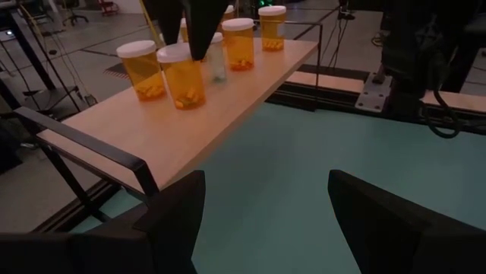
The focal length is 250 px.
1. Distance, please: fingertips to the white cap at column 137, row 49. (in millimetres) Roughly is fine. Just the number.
252
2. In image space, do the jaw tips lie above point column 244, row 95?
no
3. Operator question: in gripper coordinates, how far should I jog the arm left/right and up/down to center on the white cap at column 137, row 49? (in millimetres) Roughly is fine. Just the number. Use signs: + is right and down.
-135, -57
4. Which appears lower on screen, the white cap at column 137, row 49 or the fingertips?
the fingertips
